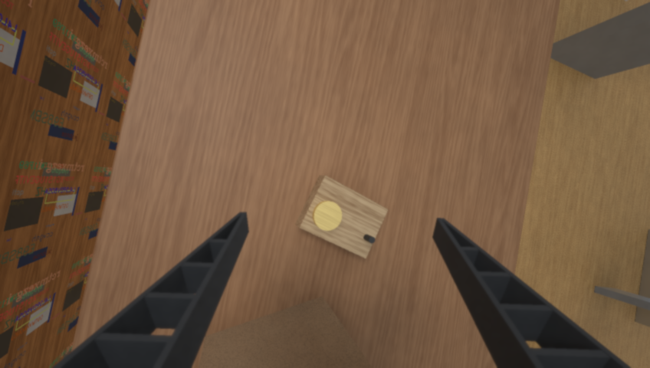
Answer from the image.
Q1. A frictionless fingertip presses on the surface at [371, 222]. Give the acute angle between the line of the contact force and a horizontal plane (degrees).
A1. around 90 deg

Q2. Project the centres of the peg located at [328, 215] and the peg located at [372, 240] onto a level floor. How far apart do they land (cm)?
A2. around 5.8 cm

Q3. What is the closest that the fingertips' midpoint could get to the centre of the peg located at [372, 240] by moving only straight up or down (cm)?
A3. around 10.7 cm

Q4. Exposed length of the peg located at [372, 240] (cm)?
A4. around 1.5 cm

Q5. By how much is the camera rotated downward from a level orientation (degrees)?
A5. around 73 deg

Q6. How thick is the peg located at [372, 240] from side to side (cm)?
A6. around 0.8 cm

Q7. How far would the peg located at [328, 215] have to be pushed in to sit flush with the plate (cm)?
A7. around 0.7 cm

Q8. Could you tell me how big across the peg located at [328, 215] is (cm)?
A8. around 3.3 cm

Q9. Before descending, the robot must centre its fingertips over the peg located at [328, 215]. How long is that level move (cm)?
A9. around 5.0 cm

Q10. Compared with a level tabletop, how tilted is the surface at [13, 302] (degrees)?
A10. around 90 deg

